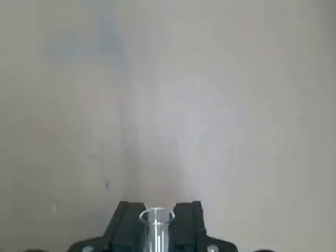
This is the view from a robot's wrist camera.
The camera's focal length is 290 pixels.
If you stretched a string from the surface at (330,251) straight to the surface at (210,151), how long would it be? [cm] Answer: 15.8 centimeters
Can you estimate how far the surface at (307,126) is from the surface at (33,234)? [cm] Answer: 30.4 centimeters
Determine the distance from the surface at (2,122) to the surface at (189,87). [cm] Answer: 20.0 centimeters
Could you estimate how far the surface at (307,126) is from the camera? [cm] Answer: 30.4 centimeters
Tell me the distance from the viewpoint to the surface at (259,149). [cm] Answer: 29.9 centimeters
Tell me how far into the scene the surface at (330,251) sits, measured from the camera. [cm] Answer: 28.1 centimeters
